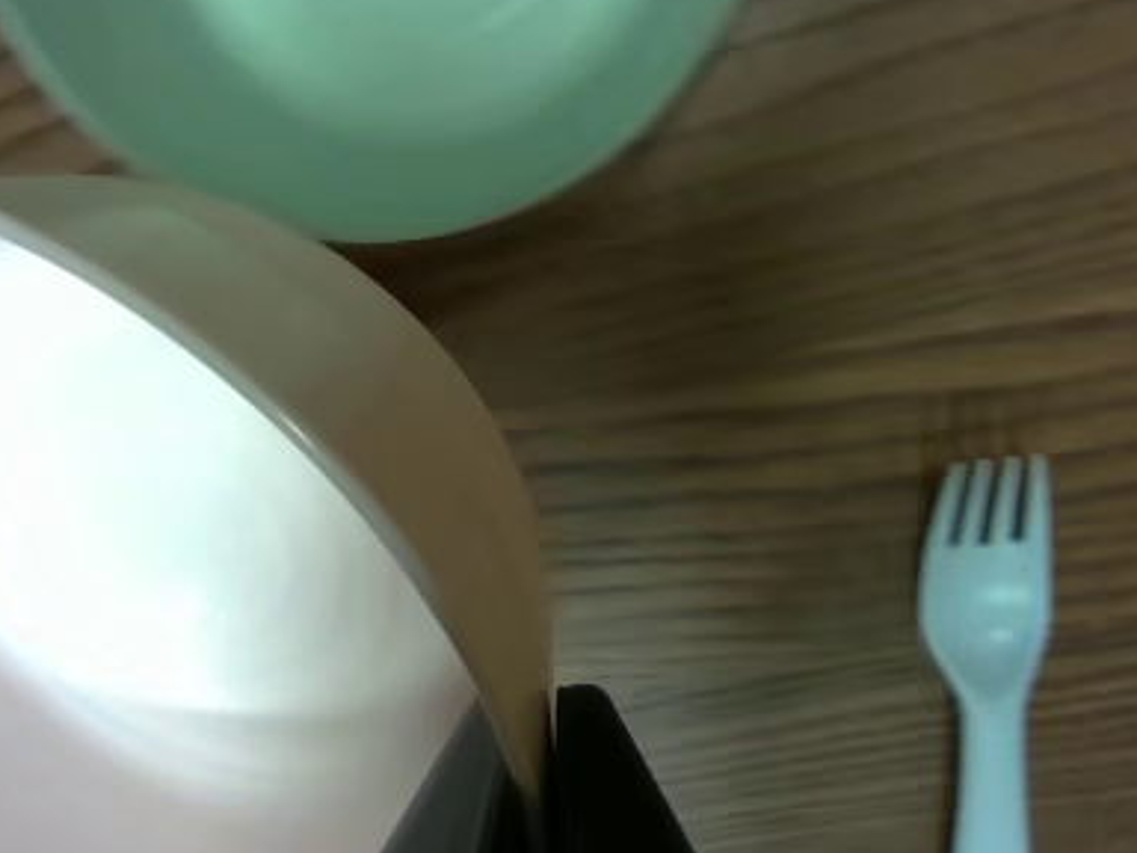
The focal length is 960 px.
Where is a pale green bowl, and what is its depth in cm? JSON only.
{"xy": [365, 39], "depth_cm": 18.0}
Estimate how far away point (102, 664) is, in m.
0.148
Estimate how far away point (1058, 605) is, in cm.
19.9
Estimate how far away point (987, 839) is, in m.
0.207
